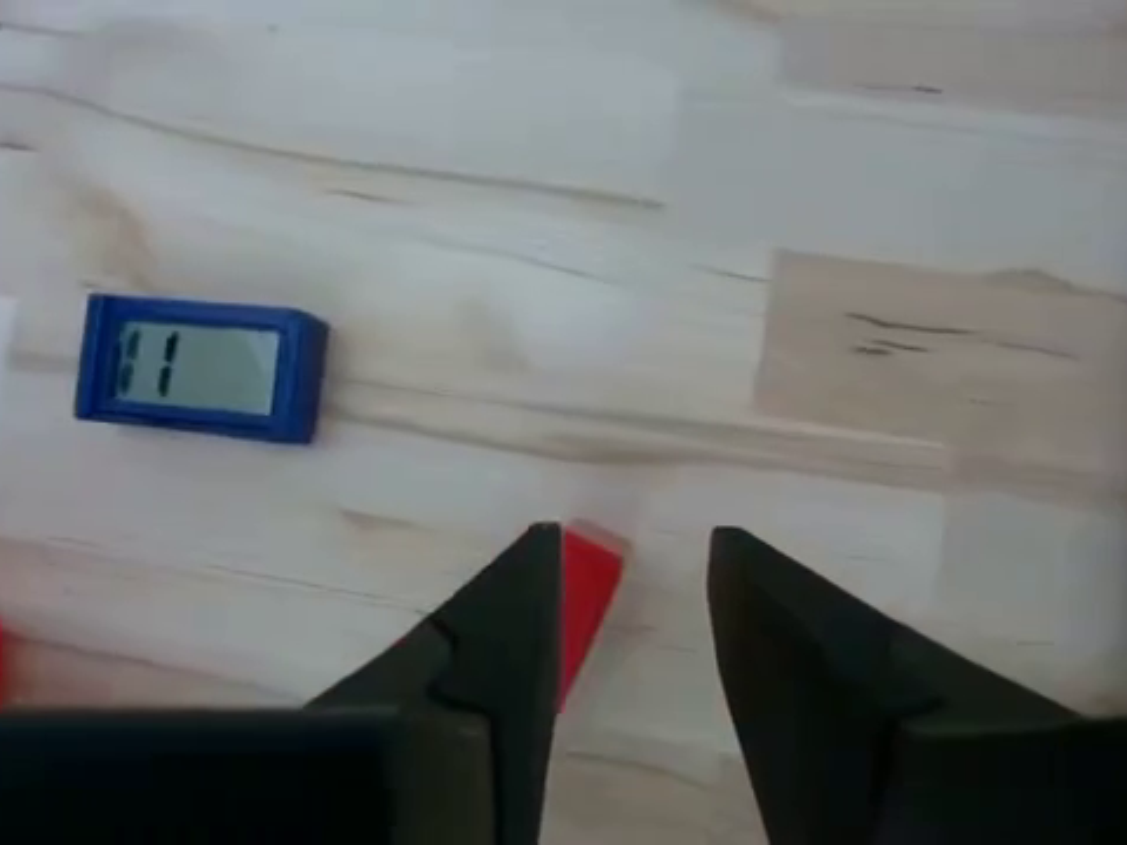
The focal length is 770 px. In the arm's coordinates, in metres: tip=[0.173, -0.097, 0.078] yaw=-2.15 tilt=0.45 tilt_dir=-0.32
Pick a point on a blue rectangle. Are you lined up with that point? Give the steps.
Blue rectangle: at (203, 372)
Where the gripper would land: (650, 525)
Gap right in the image ≈ -0.119 m
Gap up in the image ≈ 0.040 m
Image right, in the arm's axes = (cos(yaw), sin(yaw)) = (cos(-2.15), sin(-2.15)) = (-0.547, -0.837)
Image up, in the arm's axes = (-sin(yaw), cos(yaw)) = (0.837, -0.547)
Move = gap right × image right + gap up × image up = -0.119 × (-0.547, -0.837) + 0.040 × (0.837, -0.547) = (0.099, 0.078) m
Target = tip + move = (0.173, -0.097) + (0.099, 0.078) = (0.272, -0.019) m
Length of the move = √(0.099² + 0.078²) = 0.126 m
Lined up (within 0.02 m)? 0.126 ≥ 0.02, so no
